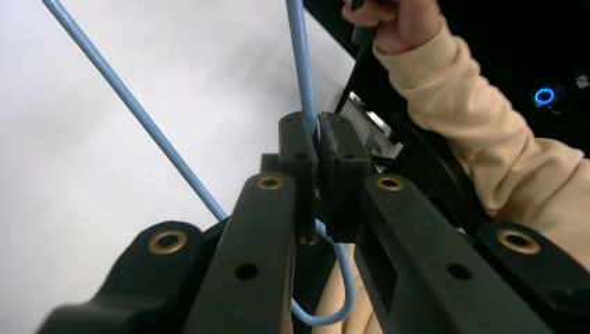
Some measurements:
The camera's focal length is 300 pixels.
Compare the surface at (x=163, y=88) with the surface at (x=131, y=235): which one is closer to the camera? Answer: surface at (x=131, y=235)
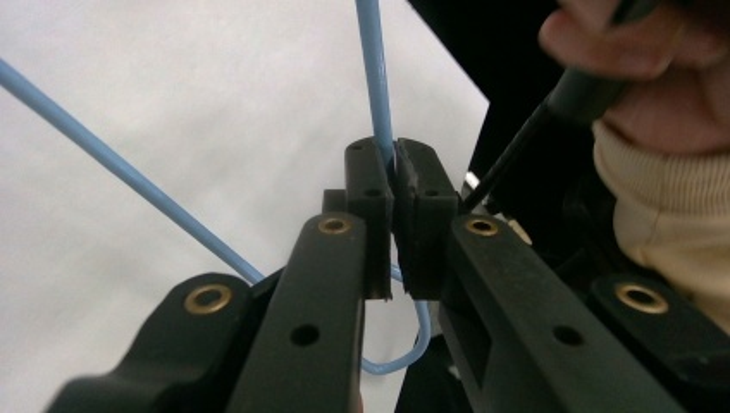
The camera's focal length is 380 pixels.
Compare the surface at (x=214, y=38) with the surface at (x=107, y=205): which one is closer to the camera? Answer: surface at (x=107, y=205)
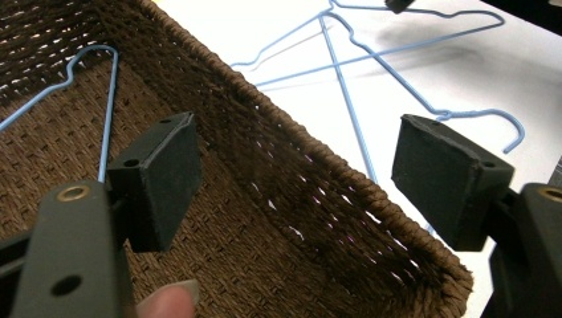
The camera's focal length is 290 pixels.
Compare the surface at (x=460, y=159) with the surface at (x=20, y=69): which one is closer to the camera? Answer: surface at (x=460, y=159)
